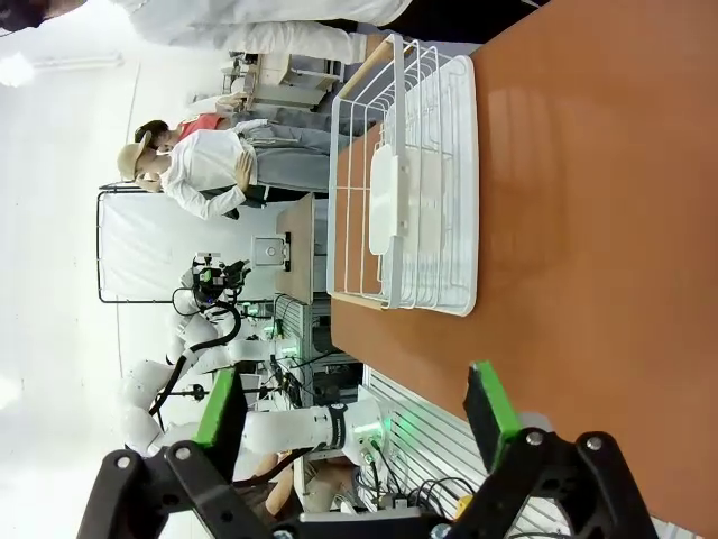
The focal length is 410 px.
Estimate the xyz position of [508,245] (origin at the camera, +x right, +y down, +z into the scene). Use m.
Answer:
(0.202, -0.043, 0.529)

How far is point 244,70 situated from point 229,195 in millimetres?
3439

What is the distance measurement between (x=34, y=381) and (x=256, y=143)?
12.188 feet

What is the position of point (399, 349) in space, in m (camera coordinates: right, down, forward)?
(0.083, 0.150, 0.830)

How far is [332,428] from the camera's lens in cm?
103.1

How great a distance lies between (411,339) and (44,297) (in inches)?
166.95

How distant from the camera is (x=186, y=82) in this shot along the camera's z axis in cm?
416.3

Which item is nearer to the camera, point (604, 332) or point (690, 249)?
point (690, 249)

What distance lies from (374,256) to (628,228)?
0.678 meters

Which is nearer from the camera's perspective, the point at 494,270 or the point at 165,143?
the point at 494,270

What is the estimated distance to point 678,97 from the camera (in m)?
0.272

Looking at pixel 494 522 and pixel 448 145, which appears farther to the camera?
pixel 448 145

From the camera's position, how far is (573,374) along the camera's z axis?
407 mm

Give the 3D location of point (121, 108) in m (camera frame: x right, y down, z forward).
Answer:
(-2.639, -1.871, 3.721)

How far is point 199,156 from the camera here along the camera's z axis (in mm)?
1794

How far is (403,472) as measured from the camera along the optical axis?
0.965 metres

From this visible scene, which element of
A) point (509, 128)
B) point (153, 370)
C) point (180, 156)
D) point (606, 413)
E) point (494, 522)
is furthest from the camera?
point (180, 156)

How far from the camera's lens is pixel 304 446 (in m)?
1.004

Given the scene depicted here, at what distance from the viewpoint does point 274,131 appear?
1935 mm

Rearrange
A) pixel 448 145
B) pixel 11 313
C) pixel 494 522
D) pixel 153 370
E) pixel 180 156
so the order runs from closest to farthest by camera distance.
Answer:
pixel 494 522
pixel 448 145
pixel 153 370
pixel 180 156
pixel 11 313

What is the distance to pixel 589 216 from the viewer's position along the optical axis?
0.395 meters

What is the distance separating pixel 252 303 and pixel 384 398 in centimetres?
281.6

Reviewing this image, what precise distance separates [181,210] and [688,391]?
11.945ft
